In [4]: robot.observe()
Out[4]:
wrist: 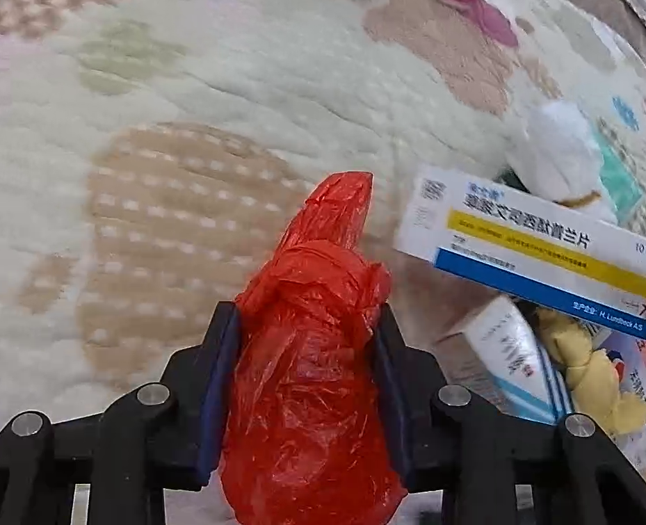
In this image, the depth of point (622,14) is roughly 87 cm.
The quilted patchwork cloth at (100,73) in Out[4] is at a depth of 17 cm.
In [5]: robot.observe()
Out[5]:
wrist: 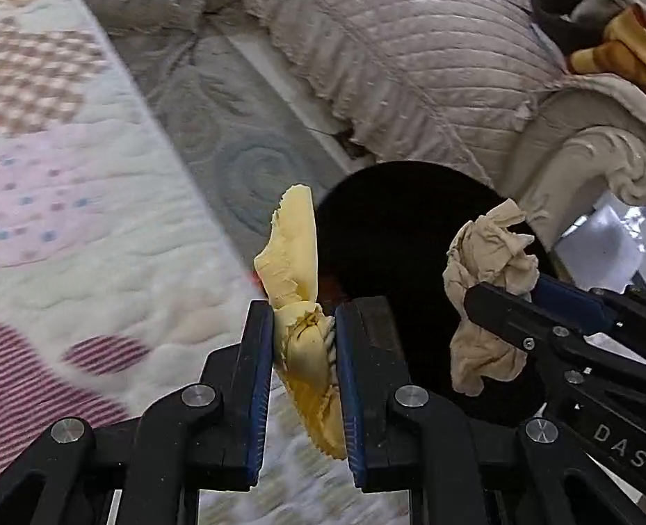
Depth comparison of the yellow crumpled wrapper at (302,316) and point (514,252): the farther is point (514,252).
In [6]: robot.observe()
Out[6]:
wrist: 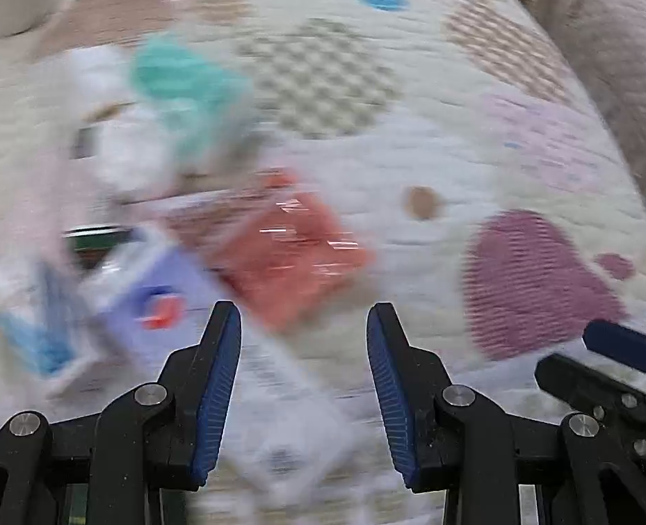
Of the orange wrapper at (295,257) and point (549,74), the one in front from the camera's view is the orange wrapper at (295,257).
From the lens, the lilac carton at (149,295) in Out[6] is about 16 cm away.
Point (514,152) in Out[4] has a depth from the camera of 19 cm.
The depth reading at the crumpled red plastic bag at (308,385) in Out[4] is 10 cm.
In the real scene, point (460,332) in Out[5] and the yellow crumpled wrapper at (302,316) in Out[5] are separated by 10 cm, point to point.
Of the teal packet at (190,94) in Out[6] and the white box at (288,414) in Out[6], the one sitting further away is the teal packet.
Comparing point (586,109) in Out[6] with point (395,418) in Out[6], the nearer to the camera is point (395,418) in Out[6].
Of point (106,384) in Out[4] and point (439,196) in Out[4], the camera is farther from point (439,196) in Out[4].
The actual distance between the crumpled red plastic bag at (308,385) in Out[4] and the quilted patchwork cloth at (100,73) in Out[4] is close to 17 cm.
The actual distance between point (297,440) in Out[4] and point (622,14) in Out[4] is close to 139 cm.
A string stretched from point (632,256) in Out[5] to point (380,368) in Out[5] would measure 99 cm.
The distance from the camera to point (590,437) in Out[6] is 7 cm.
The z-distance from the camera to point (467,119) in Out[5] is 62 cm.
